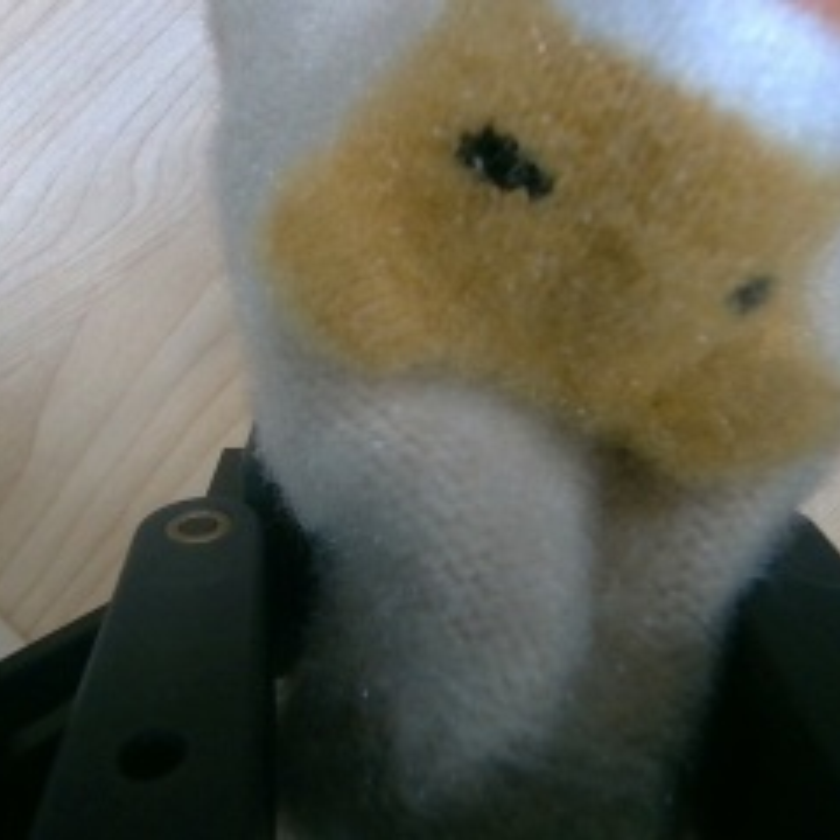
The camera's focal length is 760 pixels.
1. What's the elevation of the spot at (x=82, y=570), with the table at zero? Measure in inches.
0.0 in
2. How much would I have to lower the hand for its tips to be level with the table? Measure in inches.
5.0 in
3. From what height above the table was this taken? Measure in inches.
9.3 in
